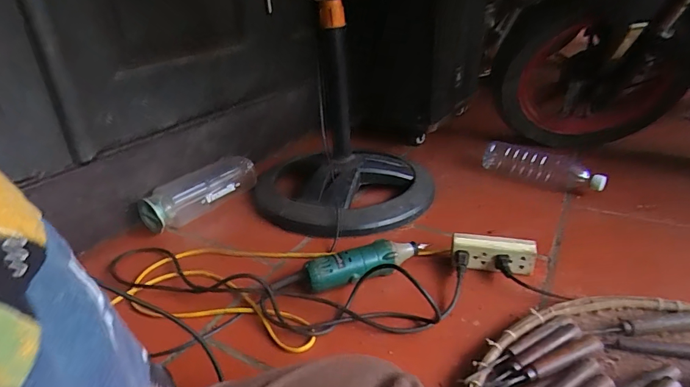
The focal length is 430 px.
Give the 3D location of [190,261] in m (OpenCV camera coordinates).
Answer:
(-0.284, 0.124, 0.781)

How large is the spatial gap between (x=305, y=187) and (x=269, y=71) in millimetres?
389

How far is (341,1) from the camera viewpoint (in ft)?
2.551

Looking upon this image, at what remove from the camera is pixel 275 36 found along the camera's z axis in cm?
108.5

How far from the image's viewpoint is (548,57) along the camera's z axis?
1.184m

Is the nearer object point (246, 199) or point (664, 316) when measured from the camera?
point (664, 316)

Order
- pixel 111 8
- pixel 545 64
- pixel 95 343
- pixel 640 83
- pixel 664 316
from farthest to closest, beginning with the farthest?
1. pixel 545 64
2. pixel 640 83
3. pixel 111 8
4. pixel 664 316
5. pixel 95 343

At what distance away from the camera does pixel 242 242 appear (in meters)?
0.841

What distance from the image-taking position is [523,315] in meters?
0.593

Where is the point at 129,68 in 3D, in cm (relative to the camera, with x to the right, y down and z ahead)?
(-42.3, -24.6, 83.6)

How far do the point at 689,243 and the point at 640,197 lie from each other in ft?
0.562

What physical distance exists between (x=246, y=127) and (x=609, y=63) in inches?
34.66

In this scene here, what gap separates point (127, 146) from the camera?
0.876m

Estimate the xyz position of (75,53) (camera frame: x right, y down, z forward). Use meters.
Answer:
(-0.506, -0.264, 0.799)

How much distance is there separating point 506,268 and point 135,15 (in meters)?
0.816

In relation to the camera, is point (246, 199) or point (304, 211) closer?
point (304, 211)

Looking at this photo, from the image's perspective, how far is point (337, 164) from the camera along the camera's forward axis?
0.948 meters

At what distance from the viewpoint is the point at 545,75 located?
1.270m

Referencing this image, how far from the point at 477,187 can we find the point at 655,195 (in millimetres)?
363

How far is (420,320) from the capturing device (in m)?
0.598

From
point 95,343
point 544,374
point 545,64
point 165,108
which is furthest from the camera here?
point 545,64

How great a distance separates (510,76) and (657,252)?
1.503 feet
